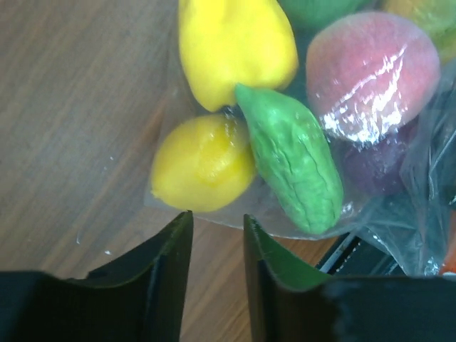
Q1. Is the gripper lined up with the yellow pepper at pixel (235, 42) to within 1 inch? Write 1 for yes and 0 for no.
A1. 0

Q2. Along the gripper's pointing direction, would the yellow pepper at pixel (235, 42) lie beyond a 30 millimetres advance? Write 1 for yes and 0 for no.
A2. 1

